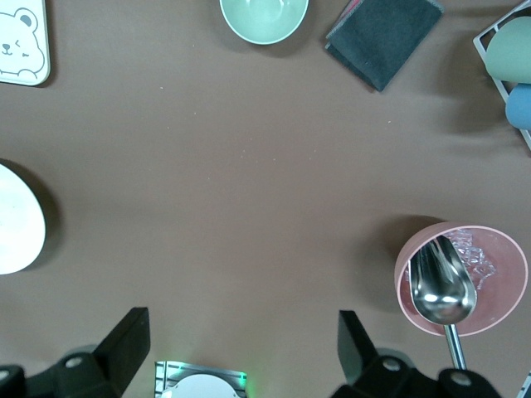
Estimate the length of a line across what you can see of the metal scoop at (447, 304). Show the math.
True size ≈ 8.9 cm
Opposite edges: (423, 316), (474, 291)
Size in the image = sqrt((474 - 423)^2 + (316 - 291)^2) = 57 px
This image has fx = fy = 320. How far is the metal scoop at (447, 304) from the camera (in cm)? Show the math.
Depth = focal length * true size / size in the image = 320 * 8.9 / 57 = 50.0 cm
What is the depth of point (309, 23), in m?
0.484
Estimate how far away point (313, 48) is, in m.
0.494
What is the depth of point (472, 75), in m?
0.496
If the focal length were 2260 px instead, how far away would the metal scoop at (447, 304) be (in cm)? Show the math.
Depth = focal length * true size / size in the image = 2260 * 8.9 / 57 = 352.9 cm
